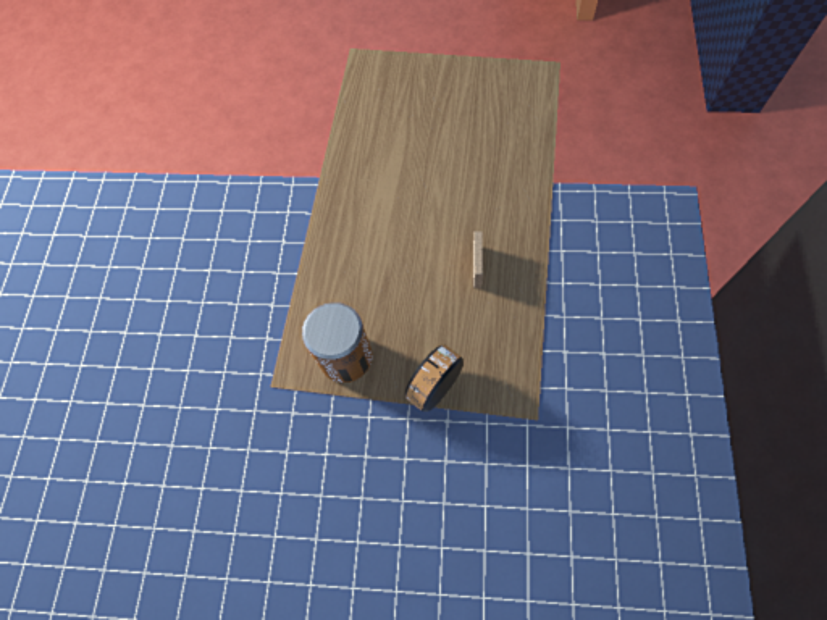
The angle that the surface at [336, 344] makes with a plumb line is 89°.
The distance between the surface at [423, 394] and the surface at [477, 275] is 19.1 cm.
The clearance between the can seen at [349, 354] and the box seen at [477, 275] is 16.8 cm.
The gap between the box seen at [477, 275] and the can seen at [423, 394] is 11.1 cm.
